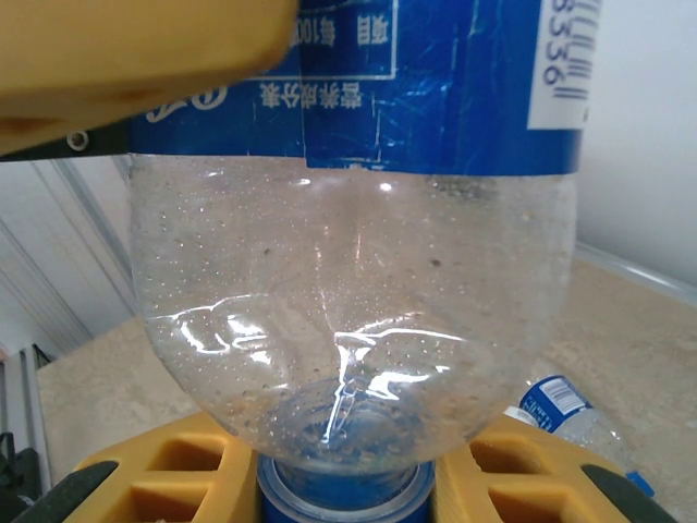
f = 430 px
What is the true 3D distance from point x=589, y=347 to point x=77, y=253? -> approx. 736 mm
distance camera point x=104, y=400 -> approx. 567 mm
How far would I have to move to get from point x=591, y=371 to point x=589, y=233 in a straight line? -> approx. 307 mm
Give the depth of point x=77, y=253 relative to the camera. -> approx. 669 mm
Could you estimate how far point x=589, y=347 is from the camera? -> approx. 499 mm
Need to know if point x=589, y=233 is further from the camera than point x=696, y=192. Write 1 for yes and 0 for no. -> 1
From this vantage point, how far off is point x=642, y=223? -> approx. 621 mm
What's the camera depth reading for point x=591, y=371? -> approx. 474 mm
